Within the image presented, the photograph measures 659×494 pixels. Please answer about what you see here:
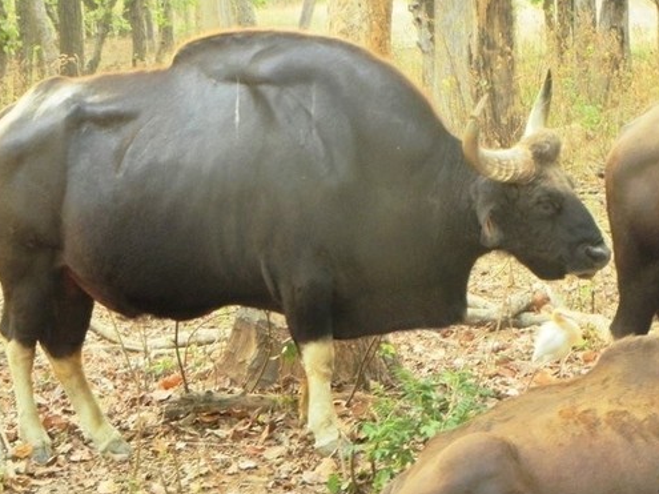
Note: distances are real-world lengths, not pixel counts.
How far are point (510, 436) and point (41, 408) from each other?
15.3 feet

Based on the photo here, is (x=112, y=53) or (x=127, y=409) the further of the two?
(x=112, y=53)

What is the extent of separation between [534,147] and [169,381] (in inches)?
125

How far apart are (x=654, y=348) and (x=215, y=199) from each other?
9.85 feet

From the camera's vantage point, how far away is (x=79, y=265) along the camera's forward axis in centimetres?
767

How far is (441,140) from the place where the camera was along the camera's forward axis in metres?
7.51

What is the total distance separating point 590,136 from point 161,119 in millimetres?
7533

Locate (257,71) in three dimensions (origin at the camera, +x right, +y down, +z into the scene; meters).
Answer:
(-0.41, -0.99, 7.57)

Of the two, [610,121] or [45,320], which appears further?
[610,121]

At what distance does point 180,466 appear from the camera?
24.4ft

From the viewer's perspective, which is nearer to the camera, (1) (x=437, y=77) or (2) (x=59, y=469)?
(2) (x=59, y=469)

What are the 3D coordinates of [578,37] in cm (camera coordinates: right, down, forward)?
(299, -251, 1608)

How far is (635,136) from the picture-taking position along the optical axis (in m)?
7.40

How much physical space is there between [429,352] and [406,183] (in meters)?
2.36

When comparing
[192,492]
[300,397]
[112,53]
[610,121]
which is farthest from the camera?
[112,53]

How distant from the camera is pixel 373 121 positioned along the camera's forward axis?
7.40 metres

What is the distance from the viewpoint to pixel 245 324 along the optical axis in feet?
29.0

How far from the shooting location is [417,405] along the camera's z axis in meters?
6.74

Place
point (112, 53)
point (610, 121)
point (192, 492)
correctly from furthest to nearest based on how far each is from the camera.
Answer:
point (112, 53) → point (610, 121) → point (192, 492)

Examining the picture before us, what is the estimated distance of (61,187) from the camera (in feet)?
25.2

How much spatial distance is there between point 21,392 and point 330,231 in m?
2.19

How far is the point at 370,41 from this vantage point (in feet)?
29.8

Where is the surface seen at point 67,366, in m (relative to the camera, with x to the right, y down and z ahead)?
(-1.57, 0.72, 8.00)
